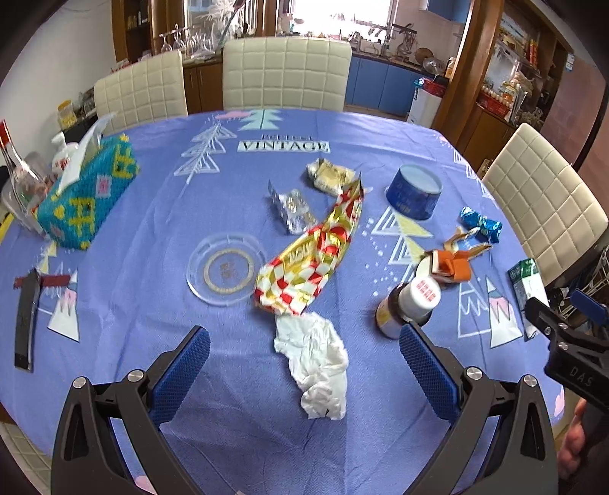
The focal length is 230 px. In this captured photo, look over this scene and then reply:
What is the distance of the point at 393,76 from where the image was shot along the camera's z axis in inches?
84.40

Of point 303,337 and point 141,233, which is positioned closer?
point 303,337

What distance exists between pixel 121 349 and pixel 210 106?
1482 millimetres

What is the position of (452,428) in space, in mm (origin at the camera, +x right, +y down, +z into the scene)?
(41, 47, 42)

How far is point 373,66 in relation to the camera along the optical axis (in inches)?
81.41

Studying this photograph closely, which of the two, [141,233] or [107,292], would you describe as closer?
[107,292]

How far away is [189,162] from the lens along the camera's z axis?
0.356 meters

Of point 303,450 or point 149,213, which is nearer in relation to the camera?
point 303,450

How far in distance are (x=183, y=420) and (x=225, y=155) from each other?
396 millimetres

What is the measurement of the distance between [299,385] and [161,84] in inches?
35.86

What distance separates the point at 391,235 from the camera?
0.291 m

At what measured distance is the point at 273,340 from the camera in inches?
8.11

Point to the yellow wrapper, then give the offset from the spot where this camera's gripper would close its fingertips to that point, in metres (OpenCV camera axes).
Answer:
(329, 177), offset (0.037, -0.151, 0.188)

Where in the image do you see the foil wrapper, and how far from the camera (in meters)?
(316, 255), 0.239 meters

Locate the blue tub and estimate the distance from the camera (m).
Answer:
(415, 192), 0.281 m

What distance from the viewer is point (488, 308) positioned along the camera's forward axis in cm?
23.8

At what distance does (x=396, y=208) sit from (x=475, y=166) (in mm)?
1876

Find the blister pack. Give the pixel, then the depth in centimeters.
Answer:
(293, 208), 29.6 centimeters

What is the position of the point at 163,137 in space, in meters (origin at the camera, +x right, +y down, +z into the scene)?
(-0.326, -0.283, 0.418)

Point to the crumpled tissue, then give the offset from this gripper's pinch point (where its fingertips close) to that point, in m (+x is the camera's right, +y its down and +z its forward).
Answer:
[314, 362], offset (0.009, 0.052, 0.053)

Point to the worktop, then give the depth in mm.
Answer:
(160, 198), 302 mm

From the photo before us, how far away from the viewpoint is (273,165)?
356mm

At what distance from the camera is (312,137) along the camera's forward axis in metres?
0.422
